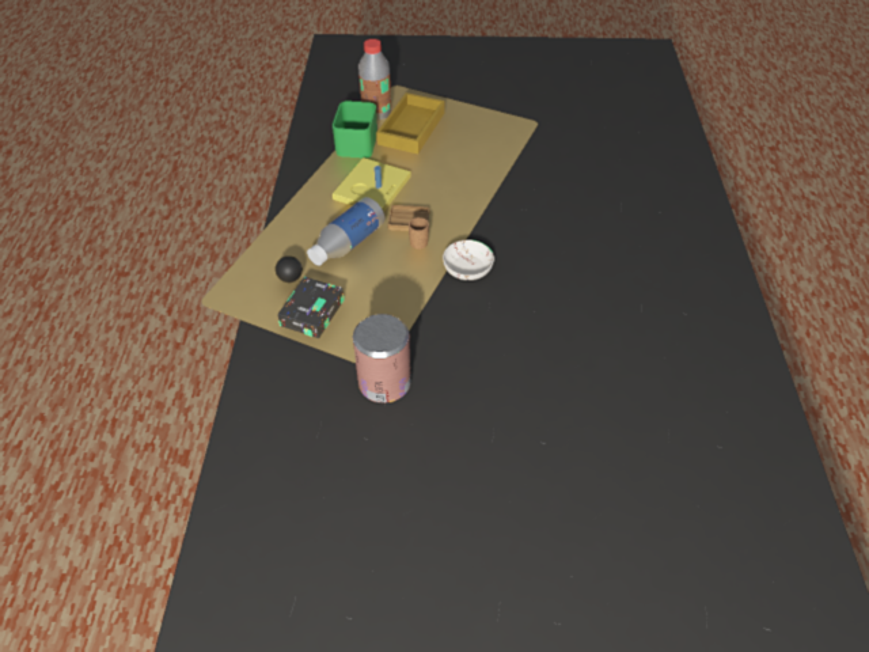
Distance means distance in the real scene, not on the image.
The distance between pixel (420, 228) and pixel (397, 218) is 6.4 centimetres.
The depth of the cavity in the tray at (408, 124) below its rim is 2.2 centimetres.
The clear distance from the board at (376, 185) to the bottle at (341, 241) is 2.2 centimetres.
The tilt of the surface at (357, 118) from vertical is 0°.
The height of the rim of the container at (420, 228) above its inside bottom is 3.7 centimetres.
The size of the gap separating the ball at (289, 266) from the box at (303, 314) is 1.4 centimetres.
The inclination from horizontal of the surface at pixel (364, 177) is 1°.
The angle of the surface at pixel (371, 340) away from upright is 90°.
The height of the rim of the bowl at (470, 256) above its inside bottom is 2.0 centimetres.
